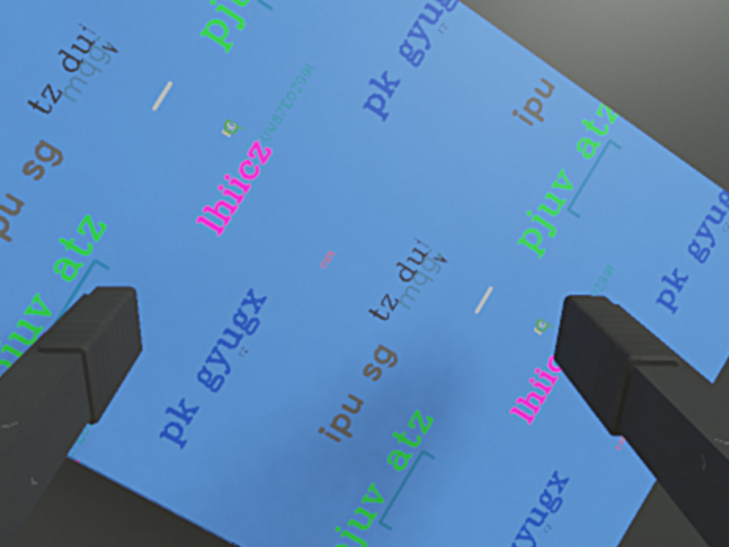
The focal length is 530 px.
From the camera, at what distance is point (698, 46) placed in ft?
0.542

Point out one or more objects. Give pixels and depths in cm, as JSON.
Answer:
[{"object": "book", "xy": [286, 237], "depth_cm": 12.4}]

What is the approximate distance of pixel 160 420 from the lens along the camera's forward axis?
122mm

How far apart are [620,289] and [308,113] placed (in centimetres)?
9.1

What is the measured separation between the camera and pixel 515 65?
13.2cm

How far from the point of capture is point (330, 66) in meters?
0.123

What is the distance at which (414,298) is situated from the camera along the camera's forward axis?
0.133 metres

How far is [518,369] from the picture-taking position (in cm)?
14.0

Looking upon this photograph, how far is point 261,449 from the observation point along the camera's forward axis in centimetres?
12.8

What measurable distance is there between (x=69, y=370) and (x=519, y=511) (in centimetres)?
11.6

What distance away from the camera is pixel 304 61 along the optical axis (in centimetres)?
12.1

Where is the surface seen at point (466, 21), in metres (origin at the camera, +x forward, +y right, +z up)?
(0.128, 0.024, 0.061)

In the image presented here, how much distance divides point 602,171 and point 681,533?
11.9cm

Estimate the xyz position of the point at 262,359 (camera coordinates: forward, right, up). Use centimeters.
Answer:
(12.6, -2.4, -2.0)
